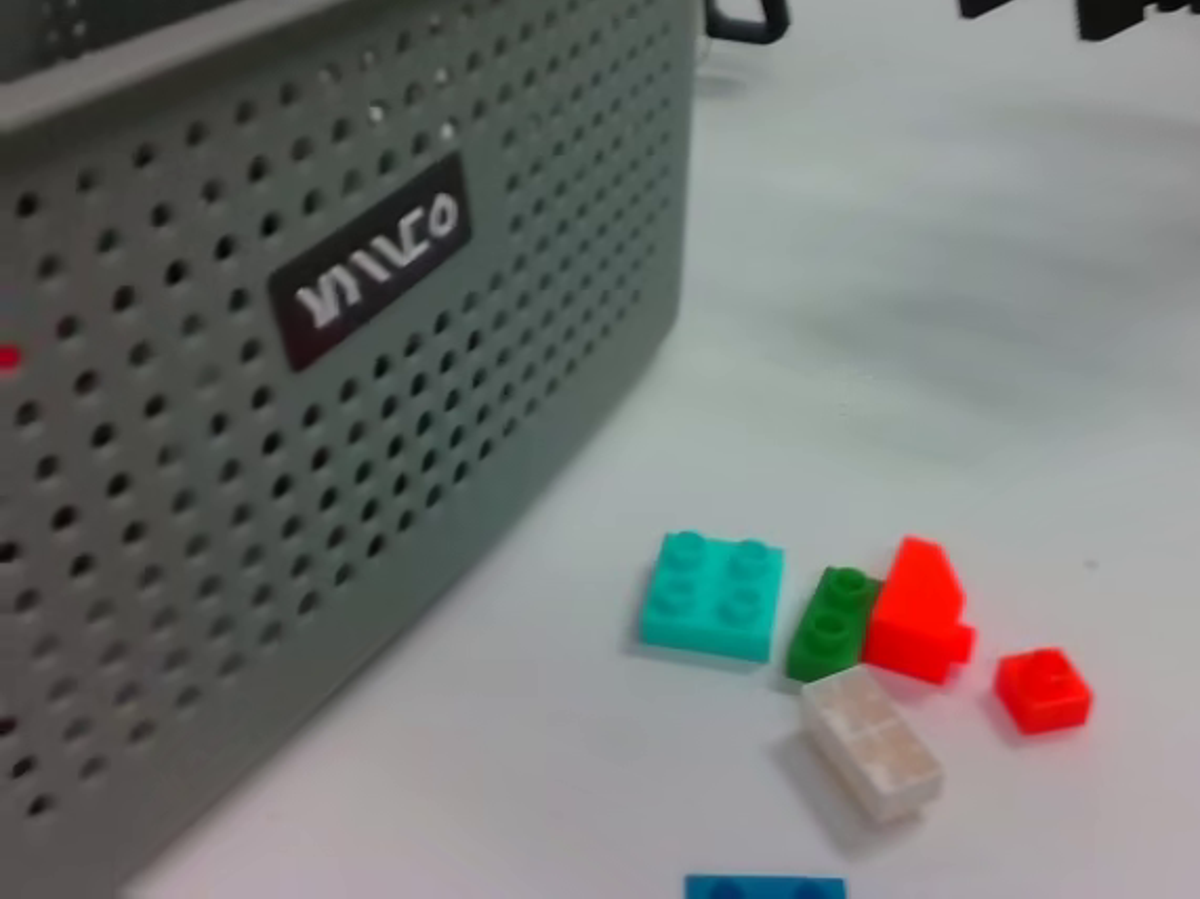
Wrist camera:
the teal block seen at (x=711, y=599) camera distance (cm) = 31.0
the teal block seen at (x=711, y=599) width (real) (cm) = 3.1
